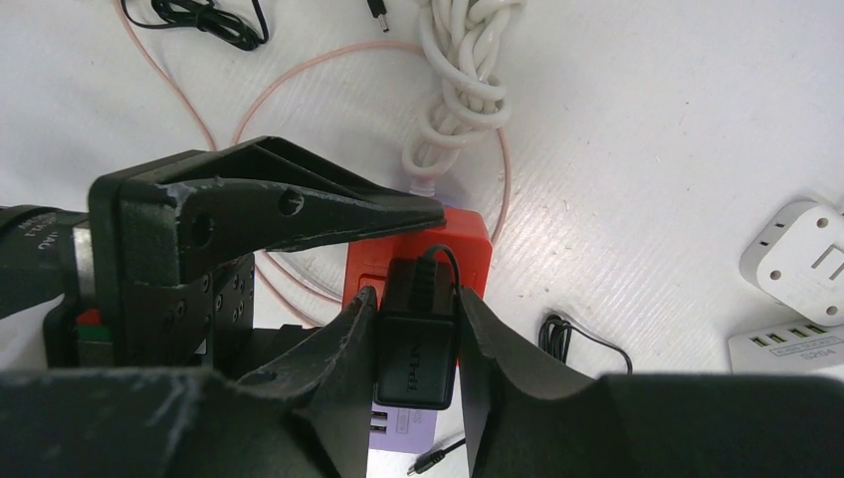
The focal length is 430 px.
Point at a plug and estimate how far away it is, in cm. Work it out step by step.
Location: (792, 259)
Opposite edges: (791, 204), (791, 308)
Apparent size = 308 − 204 = 104 px
Real size ≈ 6.0 cm
Distance = focal length × real size / apparent size = 430 × 6.0 / 104 = 24.8 cm
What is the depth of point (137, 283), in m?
0.10
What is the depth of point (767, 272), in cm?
24.4
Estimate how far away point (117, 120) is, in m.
0.27
